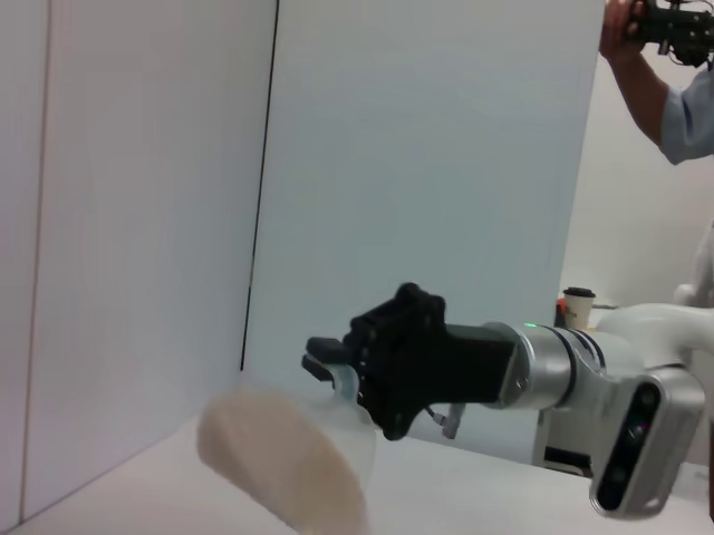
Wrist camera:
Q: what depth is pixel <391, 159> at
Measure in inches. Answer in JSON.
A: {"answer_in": 33.7}
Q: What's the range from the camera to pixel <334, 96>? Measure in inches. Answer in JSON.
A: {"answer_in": 34.2}
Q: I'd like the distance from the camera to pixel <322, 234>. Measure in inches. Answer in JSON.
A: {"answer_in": 35.1}
